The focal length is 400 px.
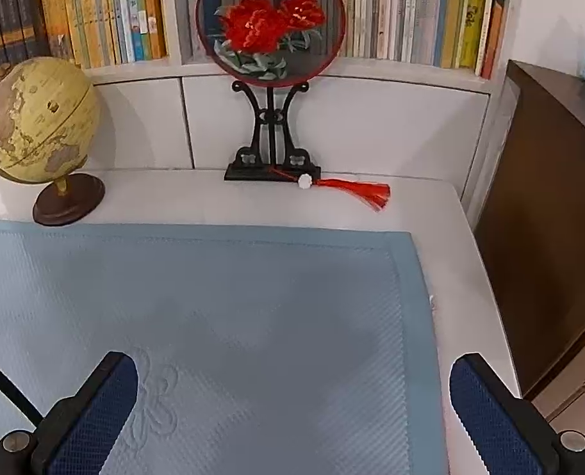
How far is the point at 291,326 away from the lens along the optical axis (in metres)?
0.423

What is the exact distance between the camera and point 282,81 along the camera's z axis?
534mm

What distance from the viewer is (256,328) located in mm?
422

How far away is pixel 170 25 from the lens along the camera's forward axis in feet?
1.690

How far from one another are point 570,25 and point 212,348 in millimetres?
688

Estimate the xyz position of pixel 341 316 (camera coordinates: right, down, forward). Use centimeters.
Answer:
(5.5, 8.8, 43.3)

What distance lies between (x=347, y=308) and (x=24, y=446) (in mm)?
400

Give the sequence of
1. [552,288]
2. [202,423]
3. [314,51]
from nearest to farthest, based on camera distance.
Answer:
[202,423] < [552,288] < [314,51]

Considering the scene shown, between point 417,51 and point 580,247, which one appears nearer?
point 580,247

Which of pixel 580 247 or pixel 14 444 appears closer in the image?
pixel 14 444

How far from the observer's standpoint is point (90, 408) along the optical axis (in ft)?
0.262

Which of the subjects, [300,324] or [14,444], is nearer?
[14,444]

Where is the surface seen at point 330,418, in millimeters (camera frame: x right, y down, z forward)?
(37, 171, 344)

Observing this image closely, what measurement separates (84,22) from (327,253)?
1.850 feet

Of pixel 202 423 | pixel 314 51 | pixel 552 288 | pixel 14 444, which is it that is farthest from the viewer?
pixel 314 51

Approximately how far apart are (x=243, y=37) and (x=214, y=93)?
11.3cm

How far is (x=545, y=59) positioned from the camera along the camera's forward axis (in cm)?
48.0

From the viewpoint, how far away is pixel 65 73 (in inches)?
18.18

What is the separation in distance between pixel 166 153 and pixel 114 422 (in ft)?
2.045

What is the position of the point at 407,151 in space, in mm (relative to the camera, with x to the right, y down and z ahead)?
(188, -141, 616)

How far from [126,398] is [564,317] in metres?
0.461

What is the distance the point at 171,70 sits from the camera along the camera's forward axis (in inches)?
21.81

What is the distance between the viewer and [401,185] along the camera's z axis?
63.2 cm
